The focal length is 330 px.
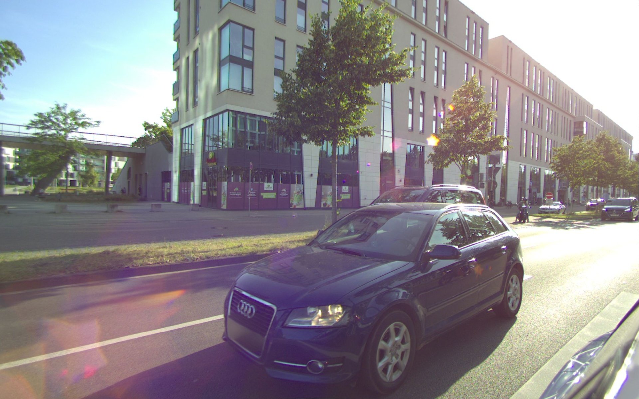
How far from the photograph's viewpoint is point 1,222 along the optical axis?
1367cm

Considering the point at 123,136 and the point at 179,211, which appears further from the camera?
the point at 123,136

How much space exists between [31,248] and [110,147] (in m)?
34.7

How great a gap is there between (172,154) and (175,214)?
1525cm

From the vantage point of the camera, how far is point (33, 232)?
11.7 m

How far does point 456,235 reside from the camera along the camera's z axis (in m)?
3.98

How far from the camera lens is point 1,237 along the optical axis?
10486mm

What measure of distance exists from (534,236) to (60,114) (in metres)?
38.4

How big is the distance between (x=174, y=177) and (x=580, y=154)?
3695 cm

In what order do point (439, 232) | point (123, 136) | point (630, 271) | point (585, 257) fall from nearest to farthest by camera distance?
point (439, 232) < point (630, 271) < point (585, 257) < point (123, 136)

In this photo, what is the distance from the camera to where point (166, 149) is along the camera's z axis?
33.7 meters

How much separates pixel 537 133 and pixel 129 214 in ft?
218

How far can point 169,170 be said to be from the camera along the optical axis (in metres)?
33.5

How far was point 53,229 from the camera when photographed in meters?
12.6

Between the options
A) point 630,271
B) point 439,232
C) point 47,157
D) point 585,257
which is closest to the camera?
point 439,232

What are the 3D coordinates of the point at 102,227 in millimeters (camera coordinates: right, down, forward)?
(-8753, 1246, 13595)

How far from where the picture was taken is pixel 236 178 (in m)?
23.4

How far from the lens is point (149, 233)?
40.9ft

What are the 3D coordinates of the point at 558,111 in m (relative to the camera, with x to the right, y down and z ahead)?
(49.52, -16.59, 67.28)

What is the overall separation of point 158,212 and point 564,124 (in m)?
81.5

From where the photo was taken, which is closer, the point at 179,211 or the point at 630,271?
the point at 630,271

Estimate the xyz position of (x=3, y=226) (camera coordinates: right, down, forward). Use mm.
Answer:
(-12052, 1140, 12781)

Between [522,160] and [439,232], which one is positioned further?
[522,160]
